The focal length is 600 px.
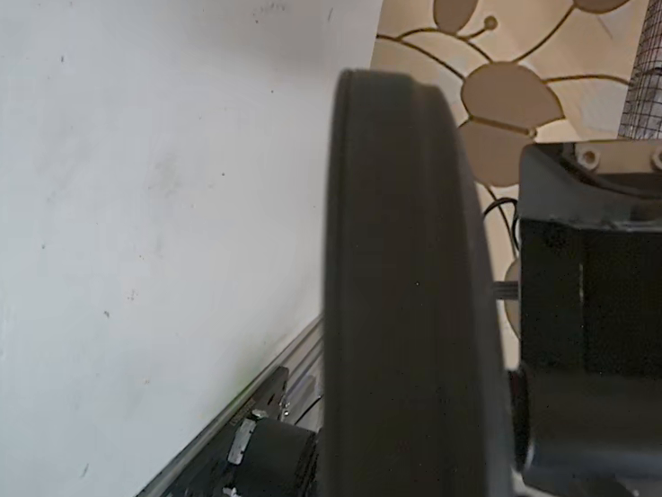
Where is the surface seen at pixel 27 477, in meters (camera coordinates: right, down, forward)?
(-0.134, 0.095, 0.314)

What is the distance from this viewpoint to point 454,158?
0.249 ft

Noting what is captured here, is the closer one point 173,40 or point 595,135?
point 173,40

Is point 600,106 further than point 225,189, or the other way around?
point 600,106

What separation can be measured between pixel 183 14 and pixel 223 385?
0.29 meters

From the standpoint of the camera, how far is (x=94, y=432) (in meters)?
0.36

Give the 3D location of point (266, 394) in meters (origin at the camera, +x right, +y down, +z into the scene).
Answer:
(-0.054, 0.124, 0.597)

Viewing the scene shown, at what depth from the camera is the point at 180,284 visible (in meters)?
0.40

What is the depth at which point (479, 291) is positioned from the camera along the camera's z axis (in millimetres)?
70

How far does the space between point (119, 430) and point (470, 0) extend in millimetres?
597

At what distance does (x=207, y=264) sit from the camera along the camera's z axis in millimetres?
430

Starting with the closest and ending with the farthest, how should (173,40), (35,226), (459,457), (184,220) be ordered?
(459,457) < (35,226) < (173,40) < (184,220)

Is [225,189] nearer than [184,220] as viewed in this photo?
No

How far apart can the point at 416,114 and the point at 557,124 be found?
2.345 ft

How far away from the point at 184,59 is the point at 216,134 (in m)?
0.06

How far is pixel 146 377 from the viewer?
39.4cm

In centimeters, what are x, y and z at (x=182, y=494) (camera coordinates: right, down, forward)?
(-9.9, 16.1, 47.1)

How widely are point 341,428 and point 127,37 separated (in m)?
0.27

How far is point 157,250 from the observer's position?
36.4 cm

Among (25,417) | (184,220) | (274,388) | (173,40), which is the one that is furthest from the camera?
(274,388)

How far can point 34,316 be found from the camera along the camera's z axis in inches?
11.28

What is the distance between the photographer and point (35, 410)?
305mm

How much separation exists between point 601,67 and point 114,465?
0.64 metres
